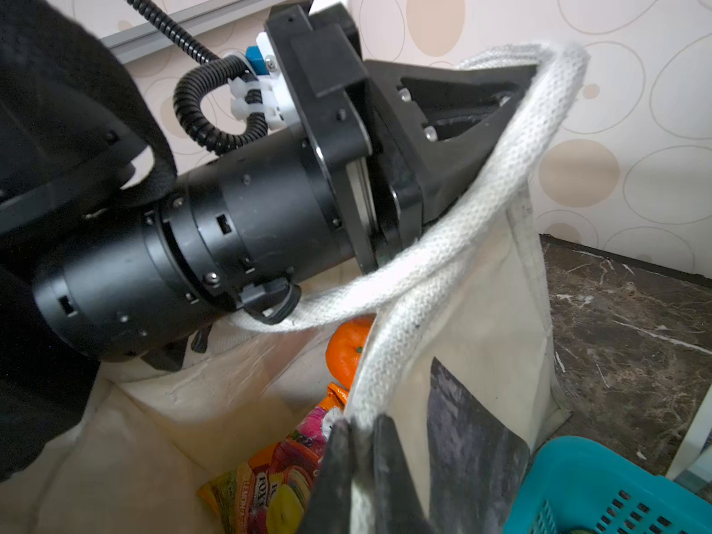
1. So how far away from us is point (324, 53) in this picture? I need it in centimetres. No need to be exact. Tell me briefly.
Seen from the camera, point (324, 53) lies at a depth of 8 centimetres.
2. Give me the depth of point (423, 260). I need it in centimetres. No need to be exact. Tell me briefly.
From the lens, point (423, 260) is about 10 centimetres away.
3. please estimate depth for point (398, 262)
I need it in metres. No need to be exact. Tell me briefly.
In this image, the depth of point (398, 262) is roughly 0.11 metres.
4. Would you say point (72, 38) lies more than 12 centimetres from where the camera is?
no
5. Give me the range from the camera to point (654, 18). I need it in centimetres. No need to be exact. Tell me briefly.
Point (654, 18) is at a depth of 30 centimetres.
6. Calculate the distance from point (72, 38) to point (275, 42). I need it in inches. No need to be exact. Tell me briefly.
Straight-line distance, point (72, 38) to point (275, 42): 2 inches.
